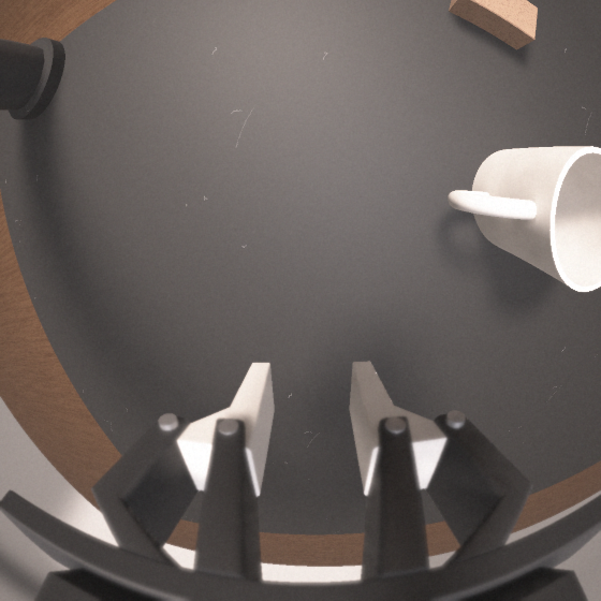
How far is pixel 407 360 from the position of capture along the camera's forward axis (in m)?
0.23

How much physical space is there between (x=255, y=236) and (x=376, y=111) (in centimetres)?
12.1

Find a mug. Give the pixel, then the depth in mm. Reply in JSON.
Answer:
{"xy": [541, 190], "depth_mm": 97}

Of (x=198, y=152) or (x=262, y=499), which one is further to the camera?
(x=262, y=499)

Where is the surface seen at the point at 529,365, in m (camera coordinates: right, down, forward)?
(0.231, 0.066, 0.222)

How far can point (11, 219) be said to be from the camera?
0.684 ft

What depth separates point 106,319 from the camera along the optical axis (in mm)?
245

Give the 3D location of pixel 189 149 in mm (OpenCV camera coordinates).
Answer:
(-79, -108, 176)

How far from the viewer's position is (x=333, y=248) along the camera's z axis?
198 millimetres

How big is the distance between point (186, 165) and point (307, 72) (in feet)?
0.35

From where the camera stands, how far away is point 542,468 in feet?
0.98

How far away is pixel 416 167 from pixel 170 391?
0.993ft

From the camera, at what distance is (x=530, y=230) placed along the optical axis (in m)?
0.11

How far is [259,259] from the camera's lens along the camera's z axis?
20.6cm

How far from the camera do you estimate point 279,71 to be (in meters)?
0.15

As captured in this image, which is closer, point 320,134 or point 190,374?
point 320,134

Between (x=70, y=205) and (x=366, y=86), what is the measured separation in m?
0.27
